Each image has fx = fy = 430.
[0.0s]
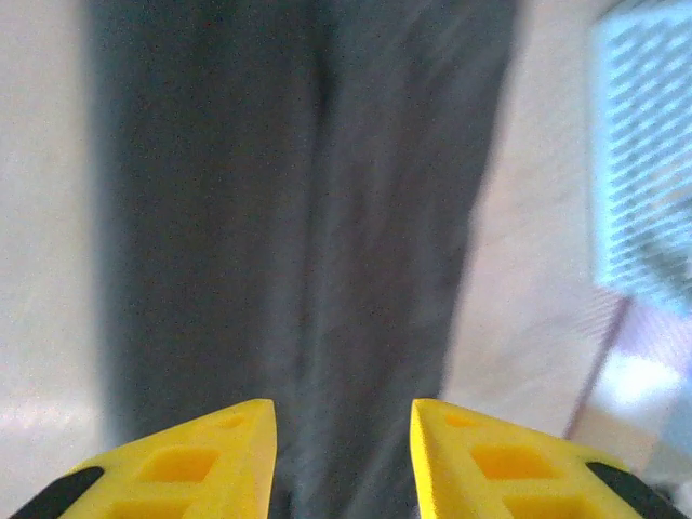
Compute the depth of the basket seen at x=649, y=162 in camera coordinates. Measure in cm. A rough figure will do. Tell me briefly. 34 centimeters, roughly.
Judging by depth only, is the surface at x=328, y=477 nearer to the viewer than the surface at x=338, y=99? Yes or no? No.
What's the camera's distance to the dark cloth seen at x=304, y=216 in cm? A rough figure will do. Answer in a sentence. Its depth is about 21 centimeters.
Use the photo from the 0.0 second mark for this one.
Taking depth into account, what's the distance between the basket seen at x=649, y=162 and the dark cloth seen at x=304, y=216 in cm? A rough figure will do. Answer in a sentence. That's roughly 30 centimeters.
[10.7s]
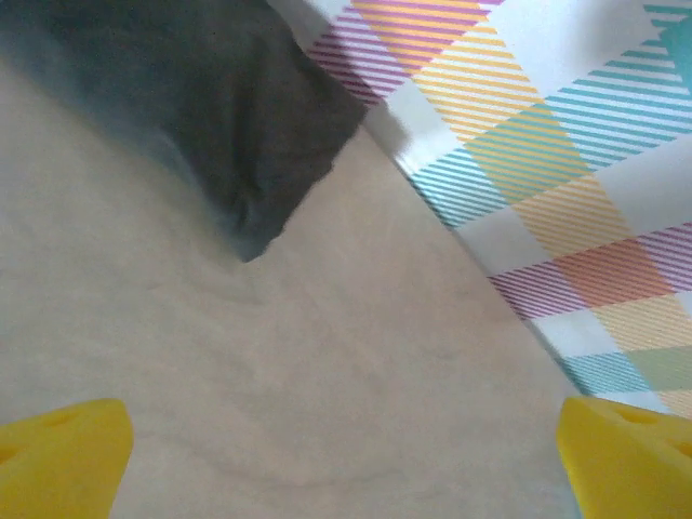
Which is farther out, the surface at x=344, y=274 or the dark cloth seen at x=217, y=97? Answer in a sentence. The surface at x=344, y=274 is farther.
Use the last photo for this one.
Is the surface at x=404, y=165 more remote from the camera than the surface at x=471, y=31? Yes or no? Yes.
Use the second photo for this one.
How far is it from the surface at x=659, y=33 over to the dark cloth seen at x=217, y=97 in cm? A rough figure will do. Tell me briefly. Approximately 33 centimeters.
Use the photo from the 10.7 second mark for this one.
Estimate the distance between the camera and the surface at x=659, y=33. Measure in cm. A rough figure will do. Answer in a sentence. It's 31 centimeters away.
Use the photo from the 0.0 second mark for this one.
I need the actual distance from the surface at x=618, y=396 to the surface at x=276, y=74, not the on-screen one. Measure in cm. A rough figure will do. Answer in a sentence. I get 62 centimeters.
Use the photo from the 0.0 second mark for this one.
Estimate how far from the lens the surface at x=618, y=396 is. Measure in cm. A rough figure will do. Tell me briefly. Looks like 57 centimeters.
